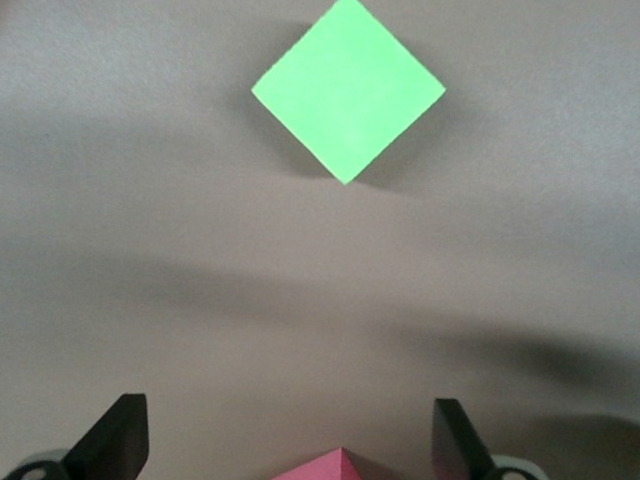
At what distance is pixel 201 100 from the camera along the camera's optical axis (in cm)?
27.1

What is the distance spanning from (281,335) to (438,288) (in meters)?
0.098

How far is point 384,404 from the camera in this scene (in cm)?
30.3

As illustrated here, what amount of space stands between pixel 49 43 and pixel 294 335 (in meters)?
0.218

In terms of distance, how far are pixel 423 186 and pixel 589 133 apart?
0.094 metres

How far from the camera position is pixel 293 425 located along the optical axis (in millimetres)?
310

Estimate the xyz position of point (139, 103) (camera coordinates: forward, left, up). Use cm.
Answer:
(27.3, 10.2, 7.7)

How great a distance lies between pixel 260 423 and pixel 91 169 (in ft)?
0.615

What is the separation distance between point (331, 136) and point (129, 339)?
18.9 centimetres

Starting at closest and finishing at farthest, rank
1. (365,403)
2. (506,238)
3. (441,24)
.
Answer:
(441,24), (506,238), (365,403)

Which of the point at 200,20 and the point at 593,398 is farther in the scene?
the point at 593,398

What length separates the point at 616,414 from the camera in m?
0.296

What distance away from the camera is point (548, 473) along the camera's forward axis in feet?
1.005

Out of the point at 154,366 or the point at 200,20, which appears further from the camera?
the point at 154,366

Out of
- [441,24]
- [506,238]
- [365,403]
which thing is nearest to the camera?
[441,24]

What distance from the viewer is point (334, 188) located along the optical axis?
27.7 cm

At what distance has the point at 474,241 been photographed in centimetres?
27.9

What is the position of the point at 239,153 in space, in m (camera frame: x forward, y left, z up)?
(0.276, 0.046, 0.049)

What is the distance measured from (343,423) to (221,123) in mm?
198

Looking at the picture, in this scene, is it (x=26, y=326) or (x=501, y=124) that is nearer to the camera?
(x=501, y=124)

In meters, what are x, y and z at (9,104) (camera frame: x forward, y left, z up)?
(0.277, 0.179, 0.078)

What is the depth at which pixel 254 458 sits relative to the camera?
316 millimetres

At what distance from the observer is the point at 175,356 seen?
304mm
